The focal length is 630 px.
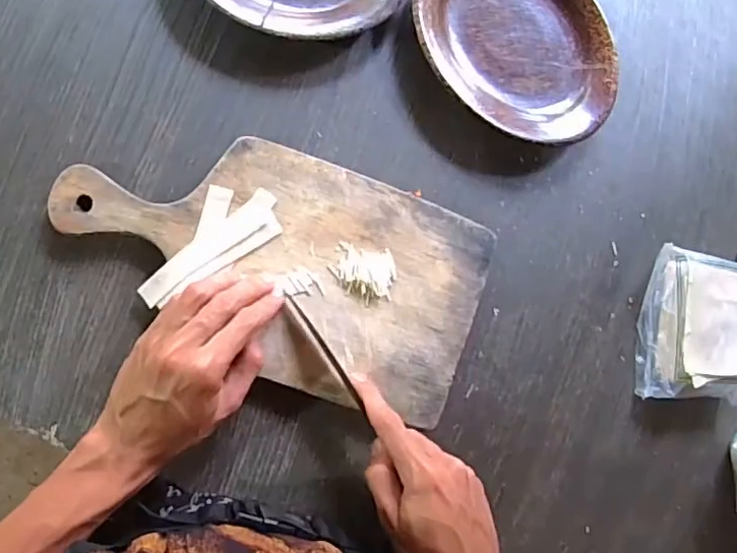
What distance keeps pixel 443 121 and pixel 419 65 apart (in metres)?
0.049

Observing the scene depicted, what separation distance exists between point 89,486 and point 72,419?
0.230 feet

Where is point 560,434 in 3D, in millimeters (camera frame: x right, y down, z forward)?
(173, 130, 518)

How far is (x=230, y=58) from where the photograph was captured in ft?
1.470

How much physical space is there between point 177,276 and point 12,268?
0.407 ft

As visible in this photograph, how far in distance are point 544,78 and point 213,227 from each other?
31.4 centimetres

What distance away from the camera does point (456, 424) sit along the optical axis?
1.602 ft

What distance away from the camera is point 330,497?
1.479 ft

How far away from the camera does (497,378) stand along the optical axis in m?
0.501

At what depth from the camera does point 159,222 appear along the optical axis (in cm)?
41.5

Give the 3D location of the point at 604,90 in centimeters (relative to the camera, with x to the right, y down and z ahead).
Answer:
(21.8, -16.7, 51.6)

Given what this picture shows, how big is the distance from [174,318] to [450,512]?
221 millimetres

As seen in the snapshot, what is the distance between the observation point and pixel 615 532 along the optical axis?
0.537 meters

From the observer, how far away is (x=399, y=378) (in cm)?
45.9

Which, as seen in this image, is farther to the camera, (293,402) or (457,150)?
(457,150)

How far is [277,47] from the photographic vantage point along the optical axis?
45.7 centimetres

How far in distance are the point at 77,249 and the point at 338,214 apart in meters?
0.190

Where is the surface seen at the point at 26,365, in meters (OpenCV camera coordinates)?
(-0.243, 0.061, 0.395)

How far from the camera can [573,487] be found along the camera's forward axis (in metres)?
0.521
